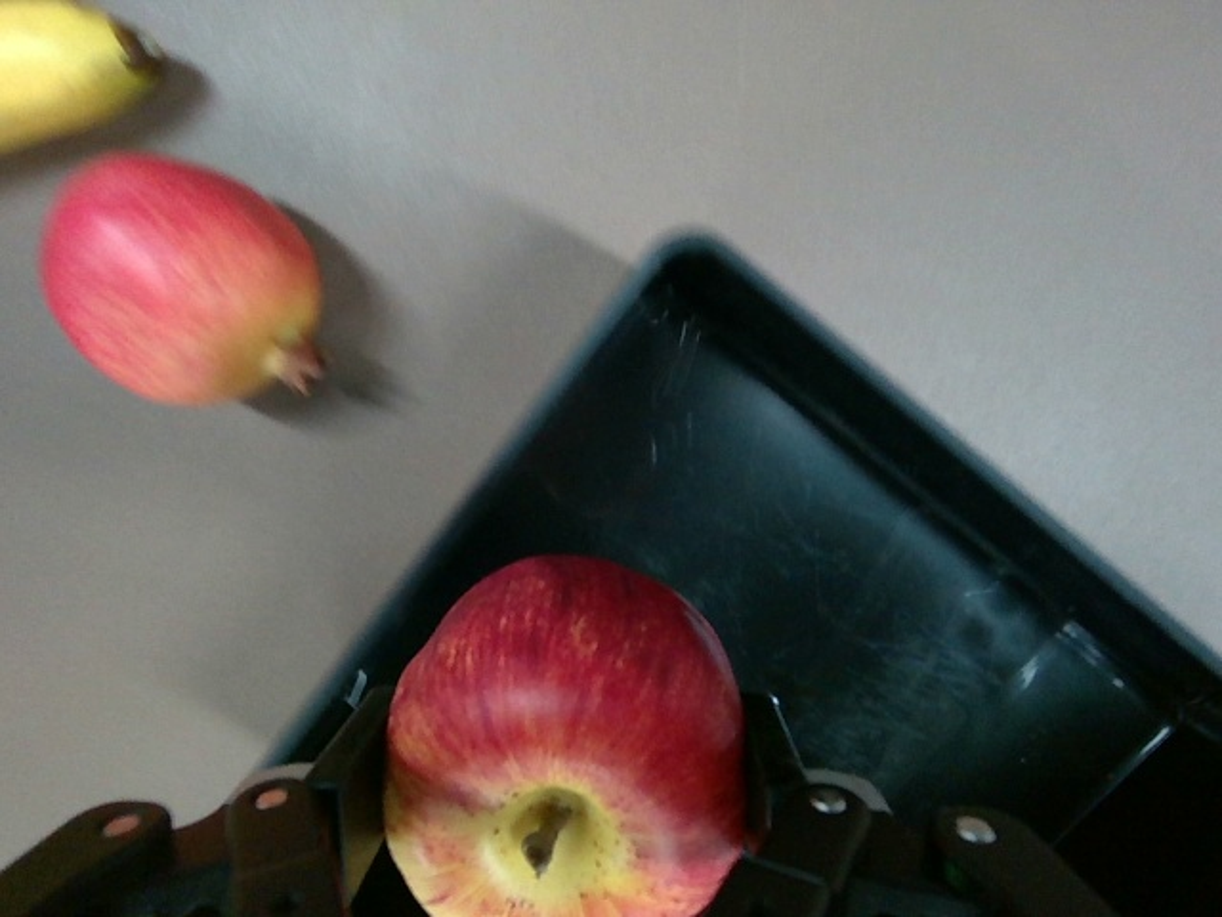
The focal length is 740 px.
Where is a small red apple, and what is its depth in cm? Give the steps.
Position in the image: (566, 730)
Opposite edges: (388, 736), (743, 736)
Apparent size = 743 - 388 = 355 px
Actual size ~ 6.3 cm
Distance from the camera = focal length * actual size / apparent size = 740 * 6.3 / 355 = 13.1 cm
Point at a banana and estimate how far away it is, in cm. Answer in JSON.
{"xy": [79, 67], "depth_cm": 23.4}
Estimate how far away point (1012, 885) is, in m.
0.092
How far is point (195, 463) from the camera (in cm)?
29.4
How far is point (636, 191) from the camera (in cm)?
27.3
